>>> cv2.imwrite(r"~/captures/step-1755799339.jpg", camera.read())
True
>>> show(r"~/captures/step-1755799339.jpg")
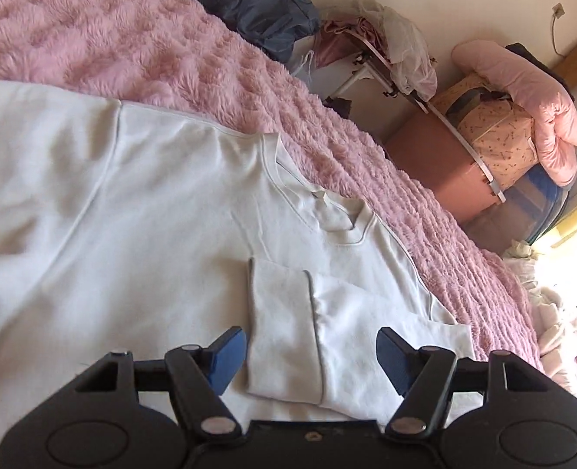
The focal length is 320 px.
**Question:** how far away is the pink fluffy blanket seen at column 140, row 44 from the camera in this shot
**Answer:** Roughly 305 mm.

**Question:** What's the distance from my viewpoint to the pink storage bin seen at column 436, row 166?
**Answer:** Looks like 1350 mm.

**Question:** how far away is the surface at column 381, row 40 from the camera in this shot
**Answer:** 1097 mm from the camera.

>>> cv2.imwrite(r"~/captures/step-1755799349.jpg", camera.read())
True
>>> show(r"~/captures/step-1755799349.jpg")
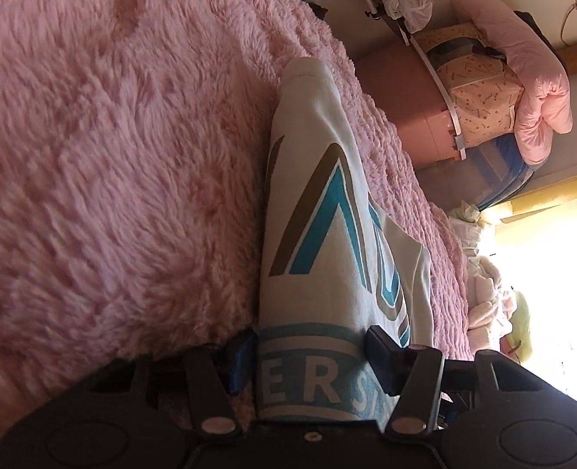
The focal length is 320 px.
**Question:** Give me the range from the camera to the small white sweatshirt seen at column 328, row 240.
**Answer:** 137 mm from the camera.

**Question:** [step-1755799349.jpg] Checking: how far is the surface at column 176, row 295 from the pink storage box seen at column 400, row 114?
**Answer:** Approximately 1283 mm.

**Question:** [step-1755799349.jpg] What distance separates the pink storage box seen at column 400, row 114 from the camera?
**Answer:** About 1184 mm.

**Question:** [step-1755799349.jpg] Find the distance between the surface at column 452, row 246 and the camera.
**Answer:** 1157 mm or so.

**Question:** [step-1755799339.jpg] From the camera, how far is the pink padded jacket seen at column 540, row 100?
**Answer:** Roughly 924 mm.

